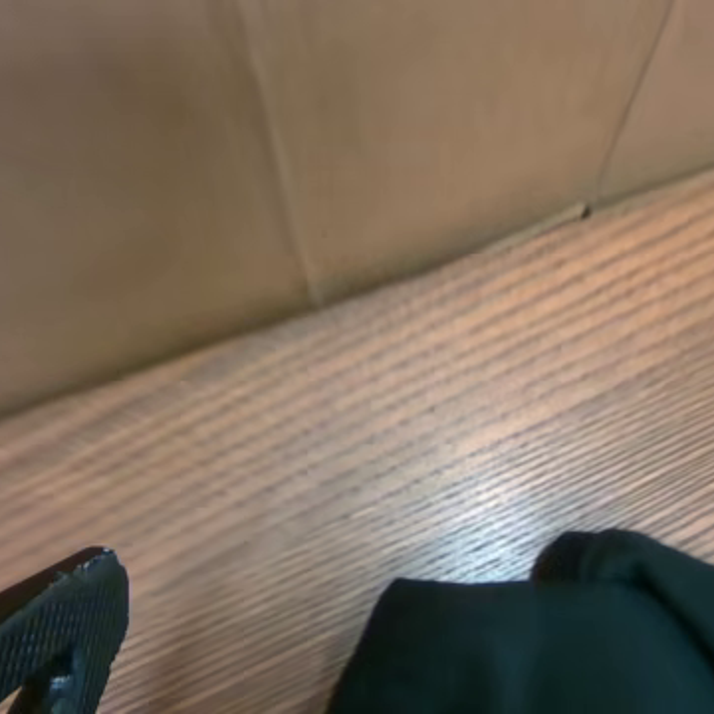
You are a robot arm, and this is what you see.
Prompt: To get my fingers lined up with the black garment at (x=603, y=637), which way and how far do I move sideways?
Response: Right: 5.0 cm.

Prompt: Looking at this photo, what's the depth of the black garment?
Response: 18.9 cm.

